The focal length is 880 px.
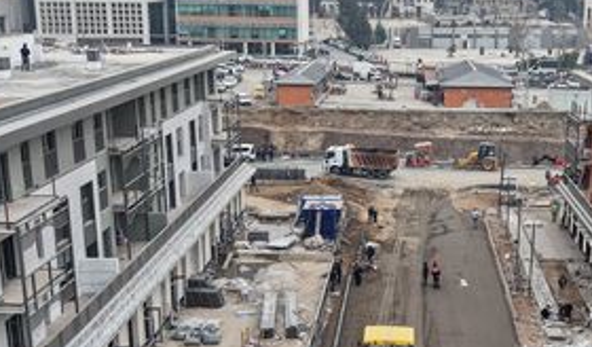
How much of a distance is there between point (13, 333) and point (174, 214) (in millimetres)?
17511

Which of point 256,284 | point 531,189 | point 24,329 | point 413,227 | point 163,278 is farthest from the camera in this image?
point 531,189

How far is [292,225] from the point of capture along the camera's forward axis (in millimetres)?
63385

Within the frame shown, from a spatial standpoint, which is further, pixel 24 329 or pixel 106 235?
pixel 106 235

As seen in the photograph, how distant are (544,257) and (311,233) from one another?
15536mm

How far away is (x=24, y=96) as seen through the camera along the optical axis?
3605cm

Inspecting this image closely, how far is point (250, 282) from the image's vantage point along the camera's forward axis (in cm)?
5082

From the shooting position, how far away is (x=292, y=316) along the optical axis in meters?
43.8

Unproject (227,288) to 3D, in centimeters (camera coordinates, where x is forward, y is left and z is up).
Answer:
(4977, 377, -645)

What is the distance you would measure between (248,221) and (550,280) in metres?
23.4

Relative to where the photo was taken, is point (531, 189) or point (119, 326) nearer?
point (119, 326)

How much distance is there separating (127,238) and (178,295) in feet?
20.2

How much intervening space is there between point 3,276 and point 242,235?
31.0m

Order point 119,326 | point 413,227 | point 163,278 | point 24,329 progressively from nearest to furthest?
point 24,329 → point 119,326 → point 163,278 → point 413,227

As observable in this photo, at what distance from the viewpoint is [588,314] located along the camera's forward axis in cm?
4528

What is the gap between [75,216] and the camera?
36126 mm

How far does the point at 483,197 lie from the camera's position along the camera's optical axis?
7354cm

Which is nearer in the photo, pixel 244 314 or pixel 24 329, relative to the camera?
pixel 24 329

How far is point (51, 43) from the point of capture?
69.7 meters

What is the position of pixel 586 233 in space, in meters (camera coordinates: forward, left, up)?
(52.84, -17.96, -3.69)

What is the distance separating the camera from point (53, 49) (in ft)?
198

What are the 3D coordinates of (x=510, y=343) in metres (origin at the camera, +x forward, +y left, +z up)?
(42.21, -10.54, -8.38)

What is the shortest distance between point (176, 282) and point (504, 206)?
3306 centimetres
